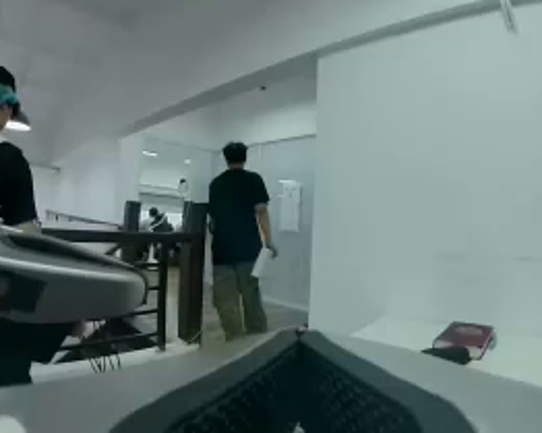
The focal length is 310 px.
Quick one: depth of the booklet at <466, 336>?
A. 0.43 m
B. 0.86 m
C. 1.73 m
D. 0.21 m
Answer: B.
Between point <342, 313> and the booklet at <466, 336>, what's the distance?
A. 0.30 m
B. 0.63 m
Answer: B.
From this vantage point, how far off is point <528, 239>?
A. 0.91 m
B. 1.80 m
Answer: A.
